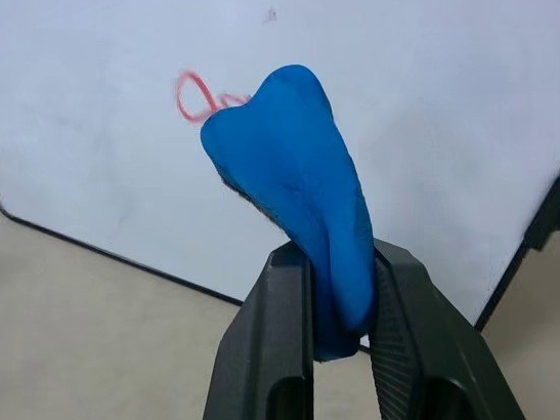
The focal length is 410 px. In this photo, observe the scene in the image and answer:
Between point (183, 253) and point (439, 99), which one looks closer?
point (439, 99)

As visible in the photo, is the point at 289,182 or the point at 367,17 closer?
the point at 289,182

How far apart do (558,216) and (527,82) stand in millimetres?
61

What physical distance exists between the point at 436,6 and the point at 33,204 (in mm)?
253

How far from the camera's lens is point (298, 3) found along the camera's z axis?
0.516 ft

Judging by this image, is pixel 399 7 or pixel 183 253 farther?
pixel 183 253

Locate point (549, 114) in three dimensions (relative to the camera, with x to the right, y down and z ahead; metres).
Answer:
(0.100, -0.036, 0.146)

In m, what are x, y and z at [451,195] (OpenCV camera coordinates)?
(0.073, -0.006, 0.170)

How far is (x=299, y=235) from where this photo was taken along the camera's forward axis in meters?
0.085

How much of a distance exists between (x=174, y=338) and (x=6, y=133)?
15.7 centimetres

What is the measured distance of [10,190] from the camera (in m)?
0.260

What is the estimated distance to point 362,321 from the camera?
77mm

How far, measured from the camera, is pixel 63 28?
0.196m

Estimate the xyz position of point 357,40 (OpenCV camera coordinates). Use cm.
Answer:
(3.0, -6.6, 15.6)

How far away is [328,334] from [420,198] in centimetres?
11.3

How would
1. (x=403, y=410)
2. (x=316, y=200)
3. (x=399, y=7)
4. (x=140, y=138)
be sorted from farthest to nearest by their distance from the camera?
(x=140, y=138), (x=399, y=7), (x=316, y=200), (x=403, y=410)

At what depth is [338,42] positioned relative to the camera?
0.159 meters

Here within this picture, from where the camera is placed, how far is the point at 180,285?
0.808ft

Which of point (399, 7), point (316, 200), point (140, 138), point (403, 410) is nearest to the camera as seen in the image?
point (403, 410)

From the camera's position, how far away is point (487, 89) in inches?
5.86

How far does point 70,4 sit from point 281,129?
0.155 metres

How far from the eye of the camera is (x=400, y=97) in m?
0.160

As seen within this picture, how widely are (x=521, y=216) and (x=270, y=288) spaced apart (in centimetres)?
14.2
